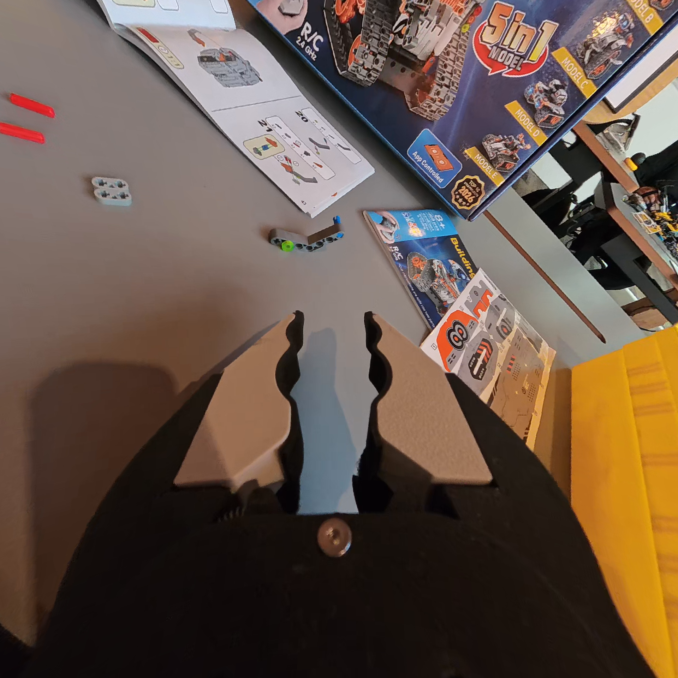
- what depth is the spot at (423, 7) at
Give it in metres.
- Approx. 0.238 m.
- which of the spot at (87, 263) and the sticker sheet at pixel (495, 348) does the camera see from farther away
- The sticker sheet at pixel (495, 348).
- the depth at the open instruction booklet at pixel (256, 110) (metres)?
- Approx. 0.237 m.
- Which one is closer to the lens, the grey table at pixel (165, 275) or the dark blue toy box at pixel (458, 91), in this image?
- The grey table.
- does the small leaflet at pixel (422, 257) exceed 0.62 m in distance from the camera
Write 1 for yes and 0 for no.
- 0
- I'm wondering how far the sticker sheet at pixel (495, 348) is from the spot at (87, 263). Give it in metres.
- Approx. 0.303 m.
